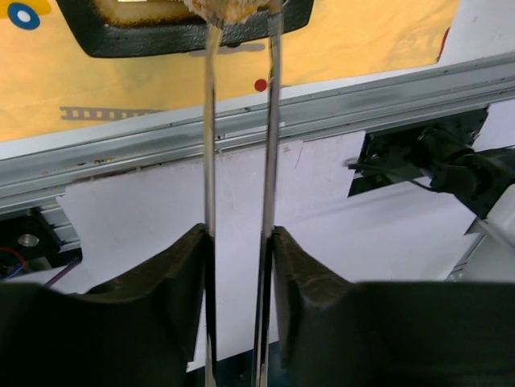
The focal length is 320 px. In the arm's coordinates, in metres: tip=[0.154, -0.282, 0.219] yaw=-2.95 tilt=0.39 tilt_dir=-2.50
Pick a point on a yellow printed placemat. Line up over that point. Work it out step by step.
Yellow printed placemat: pixel (58, 89)
Spot straight below the gripper: (171, 78)
Gap right in the picture ~ -0.097 m
Gap up in the picture ~ 0.004 m
Picture right, in the arm's axes = (cos(yaw), sin(yaw)) = (cos(-2.95), sin(-2.95)) = (-0.982, -0.190)
Picture up, in the arm's axes = (-sin(yaw), cos(yaw)) = (0.190, -0.982)
Move = gap right * picture right + gap up * picture up = -0.097 * (-0.982, -0.190) + 0.004 * (0.190, -0.982) = (0.096, 0.015) m
Target = tip + move = (0.154, -0.282) + (0.096, 0.015) = (0.250, -0.267) m
Length of the move = sqrt(0.096**2 + 0.015**2) = 0.097 m
Already lined up (within 0.02 m)? 0.097 >= 0.02, so no
